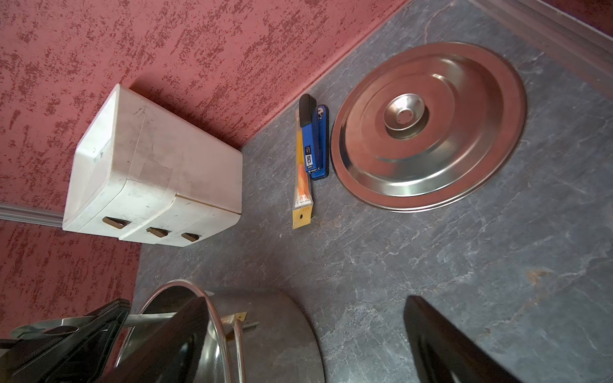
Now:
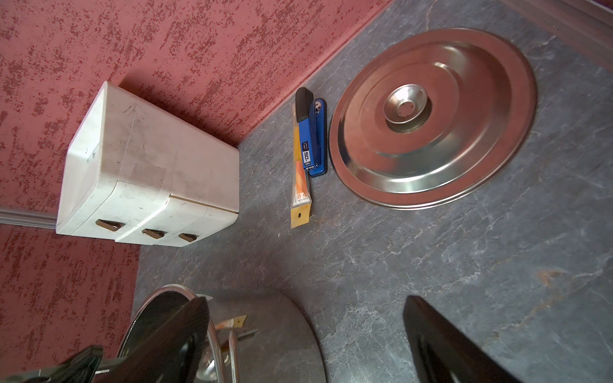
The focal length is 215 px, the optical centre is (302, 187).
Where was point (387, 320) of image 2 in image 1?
[385, 317]
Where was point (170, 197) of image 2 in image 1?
[176, 197]
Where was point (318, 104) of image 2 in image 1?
[320, 110]
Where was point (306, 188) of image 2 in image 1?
[308, 190]
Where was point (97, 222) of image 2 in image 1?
[103, 219]
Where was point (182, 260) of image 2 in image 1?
[183, 260]
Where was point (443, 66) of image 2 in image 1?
[441, 77]
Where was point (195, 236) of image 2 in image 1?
[198, 236]
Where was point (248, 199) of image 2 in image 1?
[250, 200]
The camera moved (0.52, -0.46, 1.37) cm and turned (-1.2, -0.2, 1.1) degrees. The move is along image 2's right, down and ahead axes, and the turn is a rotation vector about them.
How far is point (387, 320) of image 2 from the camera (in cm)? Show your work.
Match in image 1: (385, 317)
Lens distortion: small, but non-square pixels can throw off triangulation
Depth by eye ≈ 26.5 cm
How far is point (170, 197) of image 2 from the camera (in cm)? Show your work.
Match in image 1: (176, 197)
Lens distortion: small
Corrected for the turn = (176, 197) rotated by (1.2, 0.2, -1.1) degrees = (177, 195)
Shift in x = 177 − 170 = 7 px, too small to triangulate
Depth by eye ≈ 38.8 cm
